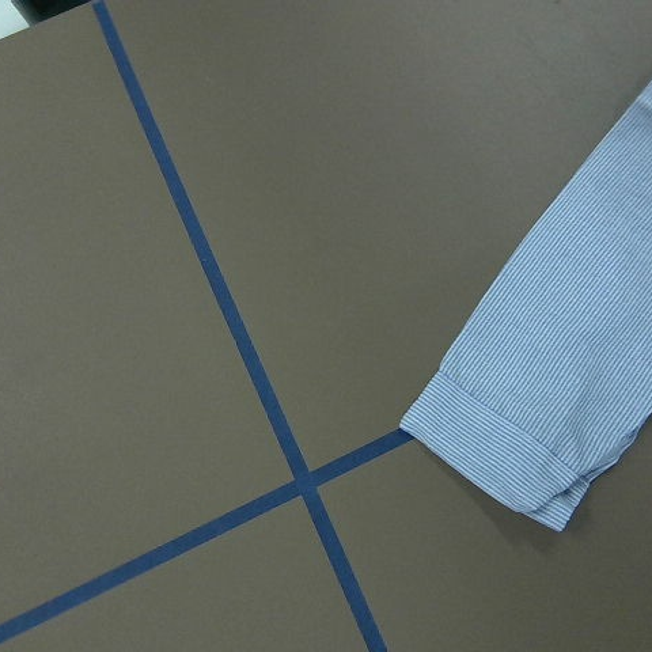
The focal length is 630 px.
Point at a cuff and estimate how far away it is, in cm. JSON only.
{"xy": [477, 442], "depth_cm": 39.1}
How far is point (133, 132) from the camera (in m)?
0.46
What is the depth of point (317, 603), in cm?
37.5
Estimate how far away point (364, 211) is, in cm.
43.7
